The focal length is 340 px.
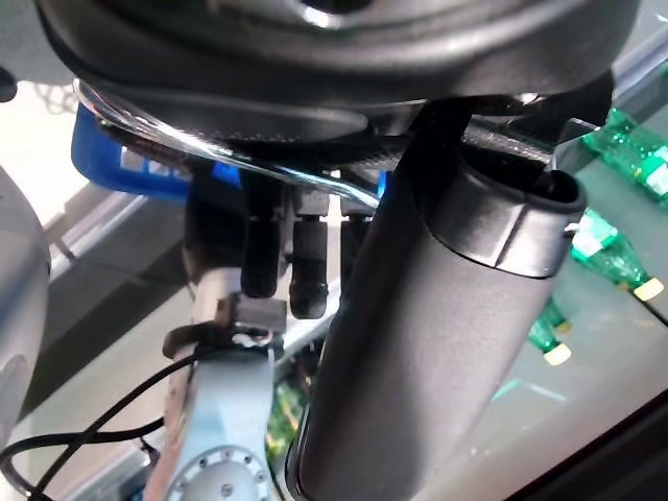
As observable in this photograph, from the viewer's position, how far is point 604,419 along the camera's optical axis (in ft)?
1.927

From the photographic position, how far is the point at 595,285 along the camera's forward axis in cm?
63.8

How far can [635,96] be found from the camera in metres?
0.480

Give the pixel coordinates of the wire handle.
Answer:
[219, 158]

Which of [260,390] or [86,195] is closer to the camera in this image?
[260,390]

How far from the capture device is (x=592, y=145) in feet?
1.689

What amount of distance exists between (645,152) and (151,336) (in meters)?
1.096

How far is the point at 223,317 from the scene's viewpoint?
0.707 ft

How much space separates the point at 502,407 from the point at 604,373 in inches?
7.46

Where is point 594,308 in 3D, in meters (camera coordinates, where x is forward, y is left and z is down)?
(0.630, -0.471, 0.115)

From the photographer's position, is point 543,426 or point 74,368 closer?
point 543,426

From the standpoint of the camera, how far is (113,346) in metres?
0.928

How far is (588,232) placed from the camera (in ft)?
1.528

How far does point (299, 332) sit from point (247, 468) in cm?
34.1

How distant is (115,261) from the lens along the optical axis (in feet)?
2.416

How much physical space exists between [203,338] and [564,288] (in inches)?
26.89

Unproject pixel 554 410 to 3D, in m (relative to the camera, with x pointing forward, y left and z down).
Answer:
(0.615, -0.387, 0.301)
